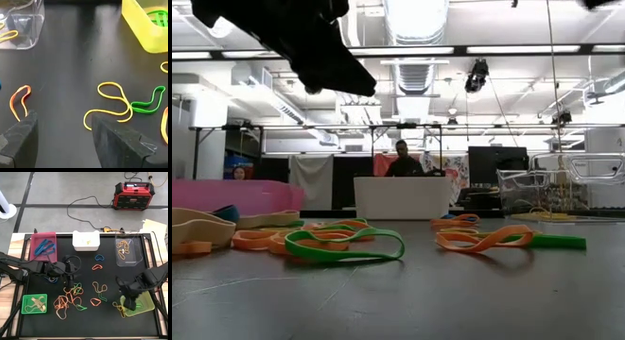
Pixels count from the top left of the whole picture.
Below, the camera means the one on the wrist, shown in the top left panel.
What is the distance between the camera and the yellow-green basket at pixel [161, 16]?
a) 24.0 cm
b) 48.0 cm

b) 48.0 cm

How far apart, point to point, are the yellow-green basket at pixel [161, 16] and the point at [95, 112]?
a) 70.3 cm
b) 47.0 cm
c) 105.1 cm
d) 31.4 cm

d) 31.4 cm

I want to know how far the point at [95, 112] is from the camera.
a) 65.6 cm
b) 30.8 cm

b) 30.8 cm

If you stretched a string from the point at [1, 50] straight to the point at [159, 127], how long would it be?
a) 34.4 cm
b) 50.7 cm

a) 34.4 cm

How much distance separates the camera from the point at [1, 50]?
a) 39.8 cm
b) 63.0 cm

a) 39.8 cm

